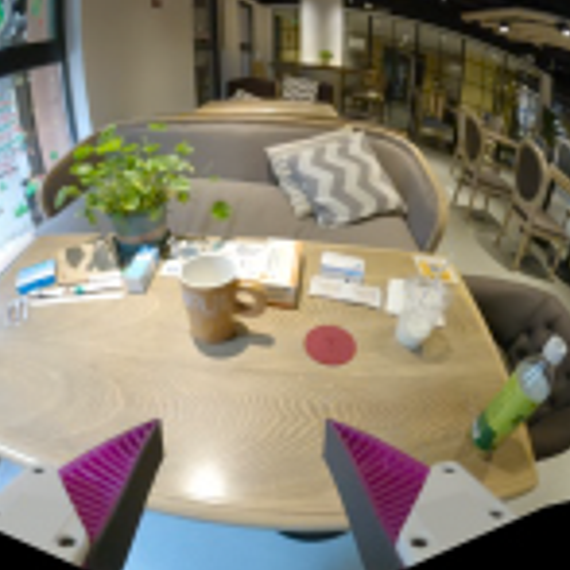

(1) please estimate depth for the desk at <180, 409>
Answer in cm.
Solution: ~45cm
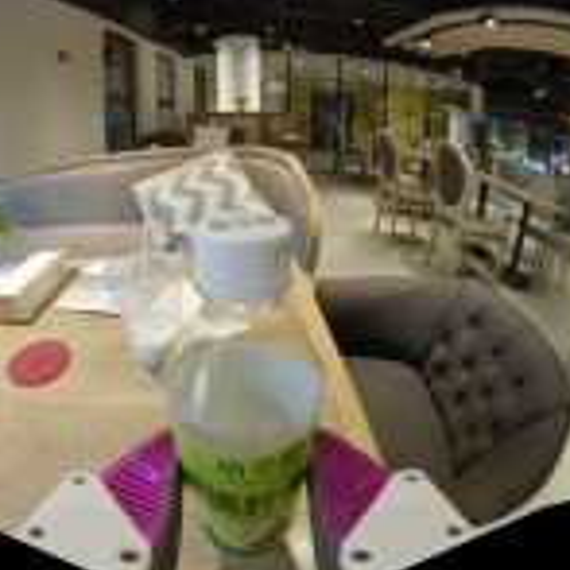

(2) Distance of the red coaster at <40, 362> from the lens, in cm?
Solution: ~32cm
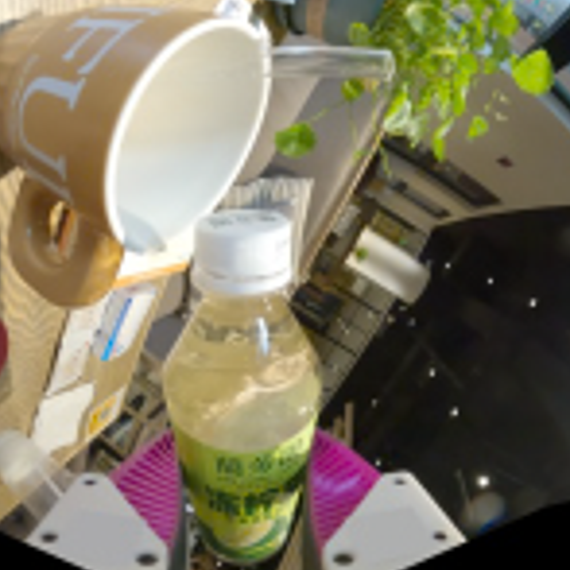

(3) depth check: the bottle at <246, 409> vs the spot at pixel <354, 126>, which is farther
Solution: the spot at pixel <354, 126>
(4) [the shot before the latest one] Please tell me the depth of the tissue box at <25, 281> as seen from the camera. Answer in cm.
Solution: ~39cm
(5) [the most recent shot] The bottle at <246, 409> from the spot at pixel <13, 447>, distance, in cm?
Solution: ~32cm
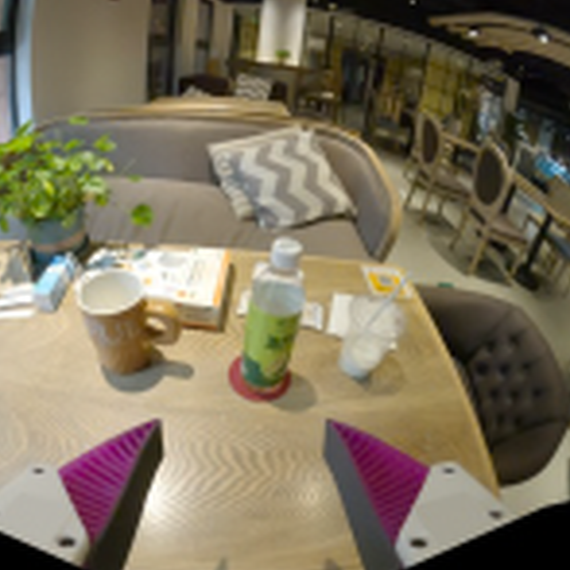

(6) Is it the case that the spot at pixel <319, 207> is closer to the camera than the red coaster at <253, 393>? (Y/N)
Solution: N
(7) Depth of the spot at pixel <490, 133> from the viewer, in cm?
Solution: ~553cm
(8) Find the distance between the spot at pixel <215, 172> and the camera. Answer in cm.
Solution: ~147cm
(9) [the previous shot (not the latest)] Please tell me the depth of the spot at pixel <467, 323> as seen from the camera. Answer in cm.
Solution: ~349cm
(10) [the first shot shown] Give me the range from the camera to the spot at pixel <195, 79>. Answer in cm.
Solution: ~337cm
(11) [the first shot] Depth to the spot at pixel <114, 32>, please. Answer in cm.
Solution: ~154cm
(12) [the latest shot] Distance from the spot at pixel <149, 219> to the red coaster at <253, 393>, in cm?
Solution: ~41cm
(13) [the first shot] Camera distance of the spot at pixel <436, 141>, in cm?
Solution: ~520cm
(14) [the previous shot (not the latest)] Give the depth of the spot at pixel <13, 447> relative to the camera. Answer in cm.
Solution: ~23cm
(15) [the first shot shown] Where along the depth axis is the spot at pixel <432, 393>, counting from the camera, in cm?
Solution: ~50cm
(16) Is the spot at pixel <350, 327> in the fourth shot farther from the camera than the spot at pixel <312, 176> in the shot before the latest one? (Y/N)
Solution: N
